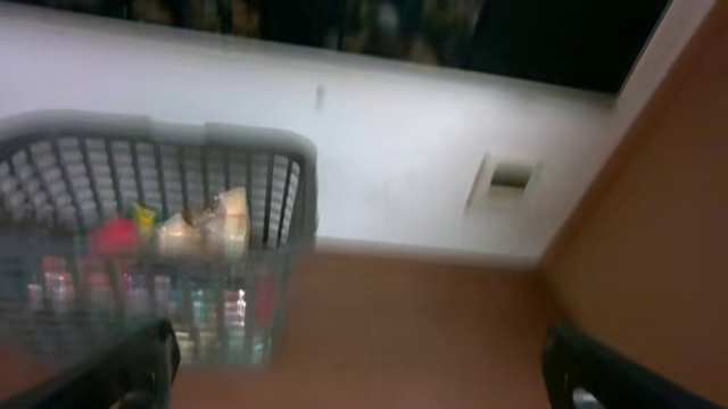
1. does the camera sit more than 1 meter from the point at column 549, row 57
Return a boolean.
false
2. What's the camera depth reading for the point at column 369, row 183 (metres)? Round it.
0.77 meters
3. What distance is there between the point at column 549, row 57 and the point at column 423, row 230 (metres)? Round it.
0.42 meters
4. How far is the point at column 369, row 183 to the point at column 626, row 73 (metres)? Round it.
0.53 meters
5. What is the Euclidean distance between the point at column 643, row 155 and the point at column 27, row 39 (metres)? Round it.
1.08 meters
6. Report the depth value at the point at column 27, row 39. I need it in metres. Round it.
0.59 meters
